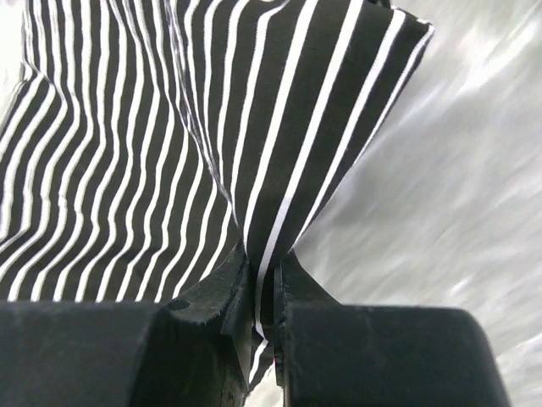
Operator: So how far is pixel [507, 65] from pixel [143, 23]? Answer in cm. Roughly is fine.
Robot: 21 cm
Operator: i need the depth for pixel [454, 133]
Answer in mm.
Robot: 199 mm
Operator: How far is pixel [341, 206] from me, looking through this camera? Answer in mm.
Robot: 204 mm
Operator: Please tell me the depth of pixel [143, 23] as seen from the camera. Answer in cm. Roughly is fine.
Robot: 18 cm
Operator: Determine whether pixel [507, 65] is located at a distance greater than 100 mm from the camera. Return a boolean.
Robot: true
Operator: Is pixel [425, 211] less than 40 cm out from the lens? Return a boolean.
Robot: true
